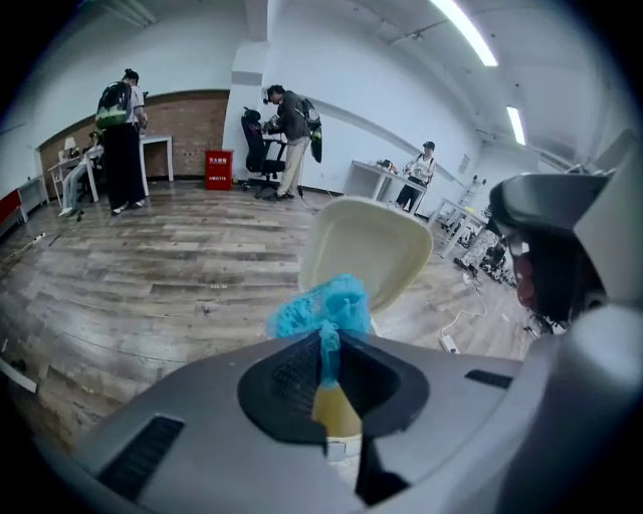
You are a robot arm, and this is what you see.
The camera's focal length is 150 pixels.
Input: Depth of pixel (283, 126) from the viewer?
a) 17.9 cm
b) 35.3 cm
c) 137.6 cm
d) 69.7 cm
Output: c
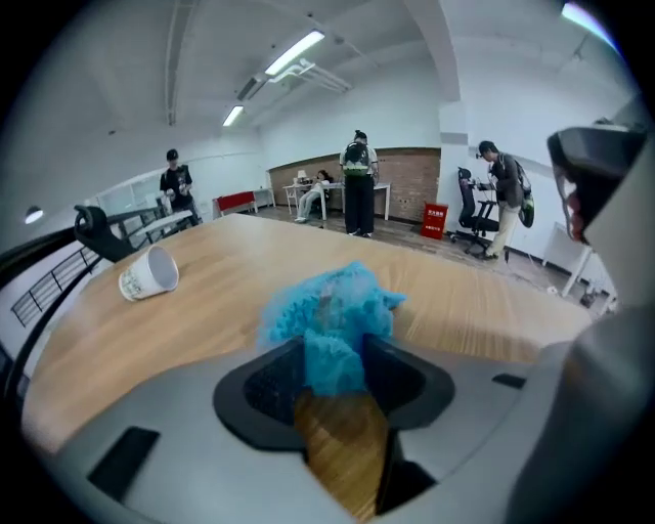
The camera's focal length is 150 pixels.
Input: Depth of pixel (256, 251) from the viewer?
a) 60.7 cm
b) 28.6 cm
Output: b
